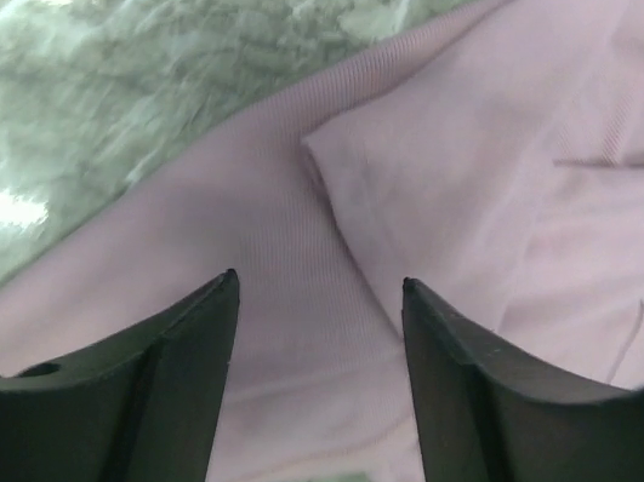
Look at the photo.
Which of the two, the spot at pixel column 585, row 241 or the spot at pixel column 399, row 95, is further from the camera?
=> spot at pixel column 585, row 241
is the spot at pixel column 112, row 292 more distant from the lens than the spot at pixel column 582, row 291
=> no
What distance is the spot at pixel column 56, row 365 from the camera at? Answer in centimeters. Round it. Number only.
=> 8
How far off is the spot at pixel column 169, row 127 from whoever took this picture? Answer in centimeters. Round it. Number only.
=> 16
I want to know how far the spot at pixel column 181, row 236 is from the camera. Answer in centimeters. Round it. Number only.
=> 17
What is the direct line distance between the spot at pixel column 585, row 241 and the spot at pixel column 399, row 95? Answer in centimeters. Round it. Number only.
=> 14
